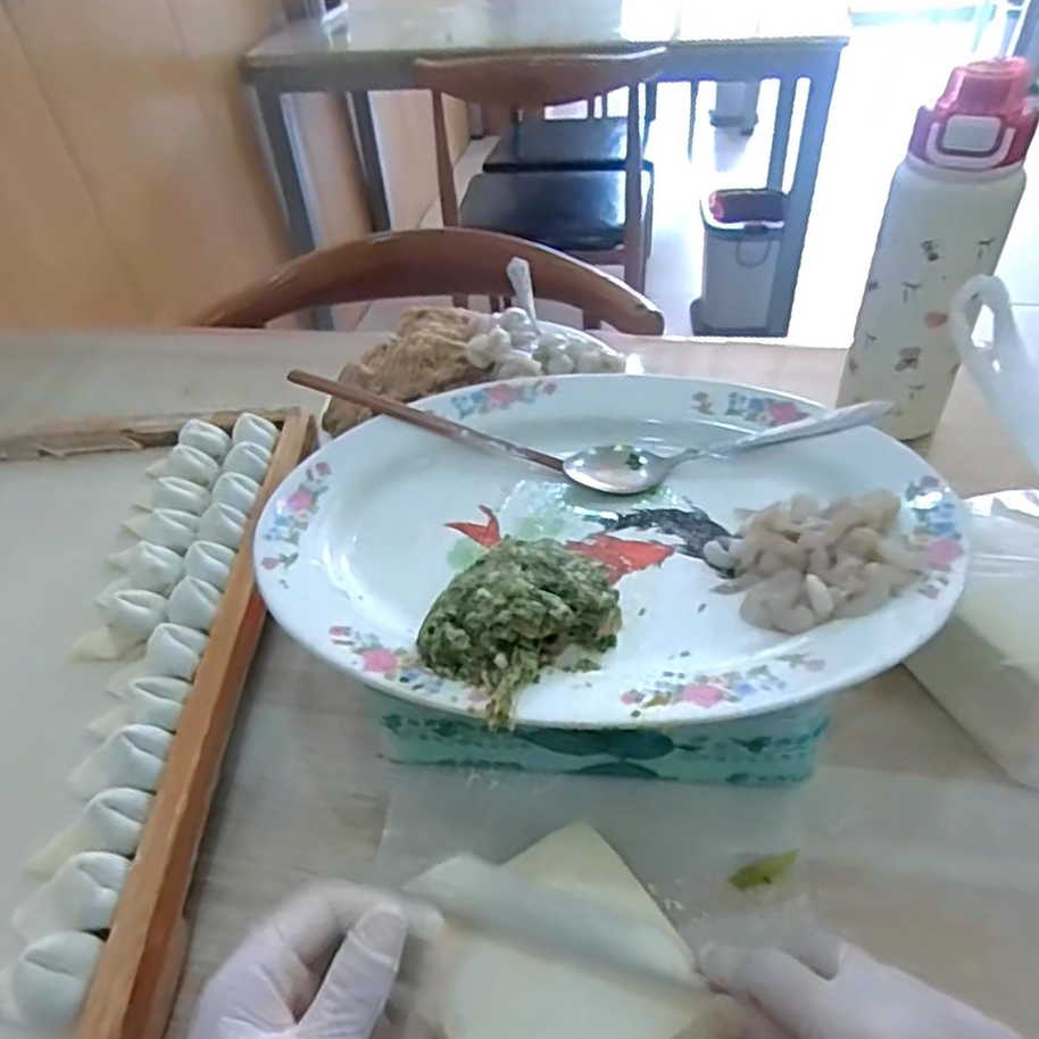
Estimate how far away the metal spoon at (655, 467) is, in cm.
43.7
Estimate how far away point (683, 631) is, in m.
0.383
